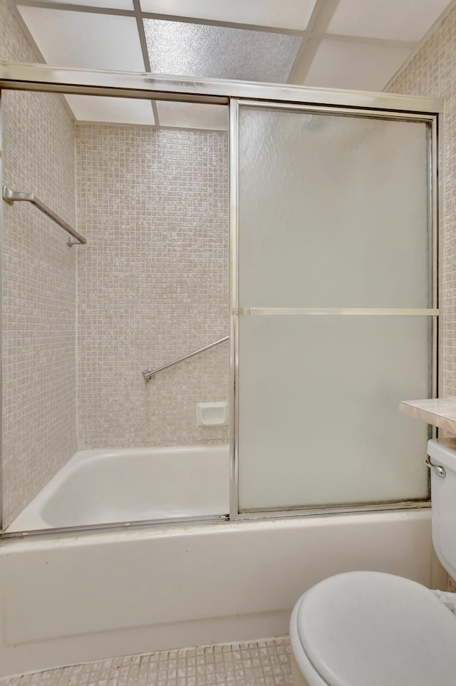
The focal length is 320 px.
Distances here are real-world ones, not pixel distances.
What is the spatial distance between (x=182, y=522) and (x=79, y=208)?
1.80 metres

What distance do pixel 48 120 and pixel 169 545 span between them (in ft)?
6.38

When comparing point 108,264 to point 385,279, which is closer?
point 385,279

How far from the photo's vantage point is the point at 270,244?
1.21 m

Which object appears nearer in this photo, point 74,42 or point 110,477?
point 74,42

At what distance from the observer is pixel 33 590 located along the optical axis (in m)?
1.08

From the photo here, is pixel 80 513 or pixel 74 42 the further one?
pixel 80 513

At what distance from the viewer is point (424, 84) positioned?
1365 mm

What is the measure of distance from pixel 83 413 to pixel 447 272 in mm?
2035

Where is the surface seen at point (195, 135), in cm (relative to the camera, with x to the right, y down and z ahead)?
(-20, -129, 203)

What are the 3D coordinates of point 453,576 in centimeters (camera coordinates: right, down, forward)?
(67, 70, 97)

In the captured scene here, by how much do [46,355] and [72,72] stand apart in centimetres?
113

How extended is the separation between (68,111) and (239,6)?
1.10 meters

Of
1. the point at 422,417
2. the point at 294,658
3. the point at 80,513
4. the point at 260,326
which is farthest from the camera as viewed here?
the point at 80,513

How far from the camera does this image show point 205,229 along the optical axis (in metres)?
2.06

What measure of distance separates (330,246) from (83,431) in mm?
1752

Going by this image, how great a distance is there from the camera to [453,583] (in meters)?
1.24

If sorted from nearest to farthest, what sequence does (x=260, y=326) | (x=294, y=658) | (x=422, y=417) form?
(x=294, y=658) → (x=422, y=417) → (x=260, y=326)

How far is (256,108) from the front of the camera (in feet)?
3.94

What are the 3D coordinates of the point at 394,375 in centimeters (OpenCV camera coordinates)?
(67, 13, 131)

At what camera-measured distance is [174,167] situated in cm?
201

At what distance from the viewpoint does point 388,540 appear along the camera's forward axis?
1232 mm

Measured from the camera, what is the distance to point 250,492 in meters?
1.23
